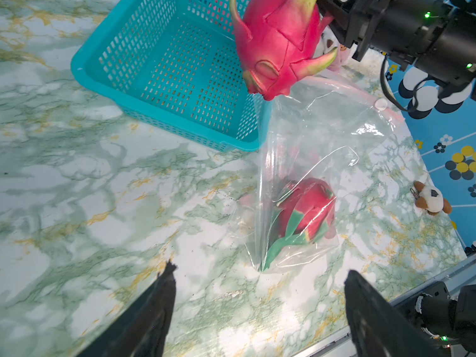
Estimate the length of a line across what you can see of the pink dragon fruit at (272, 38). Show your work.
Actual size ≈ 9.7 cm
Endpoints: (236, 45), (322, 30)
Apparent size = sqrt((322 - 236)^2 + (45 - 30)^2) = 87 px
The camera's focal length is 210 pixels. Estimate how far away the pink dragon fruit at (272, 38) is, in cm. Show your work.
Depth = focal length * actual size / apparent size = 210 * 9.7 / 87 = 23.4 cm
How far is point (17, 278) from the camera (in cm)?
24.9
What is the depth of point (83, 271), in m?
0.273
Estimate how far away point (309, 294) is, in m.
0.377
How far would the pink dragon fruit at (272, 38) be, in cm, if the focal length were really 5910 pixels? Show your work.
Depth = focal length * actual size / apparent size = 5910 * 9.7 / 87 = 658.9 cm
